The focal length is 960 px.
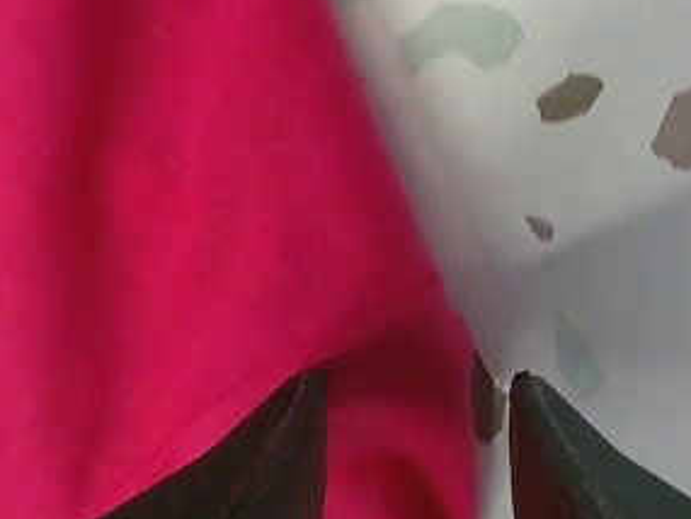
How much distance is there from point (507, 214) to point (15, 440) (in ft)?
0.336

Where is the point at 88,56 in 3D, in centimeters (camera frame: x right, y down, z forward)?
(-4.1, -3.3, 16.0)

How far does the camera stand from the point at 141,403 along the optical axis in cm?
17.7

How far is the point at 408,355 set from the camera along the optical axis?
160mm

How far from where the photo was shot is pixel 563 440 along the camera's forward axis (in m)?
0.113

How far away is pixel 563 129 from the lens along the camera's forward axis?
0.147 m

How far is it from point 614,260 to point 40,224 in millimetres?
97

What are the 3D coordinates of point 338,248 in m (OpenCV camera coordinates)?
(-0.001, -0.002, 0.155)

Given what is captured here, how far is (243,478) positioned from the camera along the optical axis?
3.99 inches

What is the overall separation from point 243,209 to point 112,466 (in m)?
0.060

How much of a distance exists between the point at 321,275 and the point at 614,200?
0.048 metres

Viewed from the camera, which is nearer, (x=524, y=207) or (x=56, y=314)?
(x=524, y=207)

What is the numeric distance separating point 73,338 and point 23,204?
0.083ft

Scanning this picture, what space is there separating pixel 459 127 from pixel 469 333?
0.116 feet

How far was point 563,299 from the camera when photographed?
0.155m

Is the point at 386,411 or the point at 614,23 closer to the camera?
the point at 614,23

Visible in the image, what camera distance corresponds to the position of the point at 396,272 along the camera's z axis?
156 millimetres

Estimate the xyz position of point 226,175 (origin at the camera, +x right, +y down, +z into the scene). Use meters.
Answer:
(-0.019, -0.013, 0.158)

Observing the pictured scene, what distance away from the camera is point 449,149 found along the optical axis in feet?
0.507

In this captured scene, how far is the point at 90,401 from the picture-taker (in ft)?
0.586

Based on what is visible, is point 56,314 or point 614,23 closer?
point 614,23
